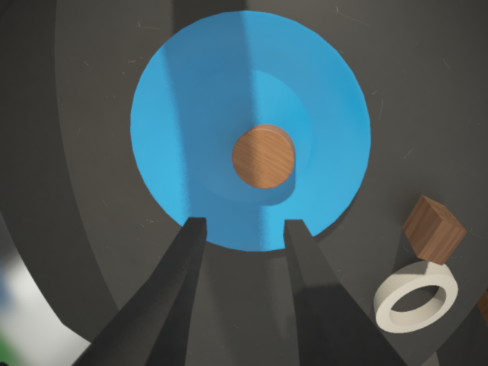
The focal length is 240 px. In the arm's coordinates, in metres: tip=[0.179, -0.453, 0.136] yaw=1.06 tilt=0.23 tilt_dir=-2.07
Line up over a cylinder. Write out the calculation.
Cylinder: at (264, 156)
Where the gripper would land: (275, 158)
Offset right in the image ≈ -0.009 m
Offset up in the image ≈ 0.000 m
Image right, in the arm's axes = (cos(yaw), sin(yaw)) = (cos(1.06), sin(1.06)) = (0.489, 0.872)
Image up, in the arm's axes = (-sin(yaw), cos(yaw)) = (-0.872, 0.489)
Move = offset right · image right + offset up · image up = -0.009 · (0.489, 0.872) + 0.000 · (-0.872, 0.489) = (-0.004, -0.008) m
Goal = tip + move = (0.179, -0.453) + (-0.004, -0.008) = (0.175, -0.461) m
Length of the move = √((-0.004)² + (-0.008)²) = 0.009 m
Lined up to begin with (within 0.02 m)? 0.009 < 0.02, so yes
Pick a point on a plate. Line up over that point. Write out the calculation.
Plate: at (233, 97)
Where the gripper would land: (275, 158)
Offset right in the image ≈ -0.041 m
Offset up in the image ≈ 0.044 m
Image right, in the arm's axes = (cos(yaw), sin(yaw)) = (cos(1.06), sin(1.06)) = (0.489, 0.872)
Image up, in the arm's axes = (-sin(yaw), cos(yaw)) = (-0.872, 0.489)
Move = offset right · image right + offset up · image up = -0.041 · (0.489, 0.872) + 0.044 · (-0.872, 0.489) = (-0.058, -0.014) m
Goal = tip + move = (0.179, -0.453) + (-0.058, -0.014) = (0.121, -0.467) m
Length of the move = √((-0.058)² + (-0.014)²) = 0.060 m
Lined up to begin with (within 0.02 m)? 0.060 ≥ 0.02, so no
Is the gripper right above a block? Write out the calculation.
Block: at (433, 231)
Where the gripper would land: (275, 158)
Offset right in the image ≈ 0.137 m
Offset up in the image ≈ -0.039 m
Image right, in the arm's axes = (cos(yaw), sin(yaw)) = (cos(1.06), sin(1.06)) = (0.489, 0.872)
Image up, in the arm's axes = (-sin(yaw), cos(yaw)) = (-0.872, 0.489)
Move = offset right · image right + offset up · image up = 0.137 · (0.489, 0.872) + (-0.039) · (-0.872, 0.489) = (0.101, 0.100) m
Goal = tip + move = (0.179, -0.453) + (0.101, 0.100) = (0.280, -0.353) m
Length of the move = √(0.101² + 0.100²) = 0.142 m
Lined up (within 0.02 m)? 0.142 ≥ 0.02, so no
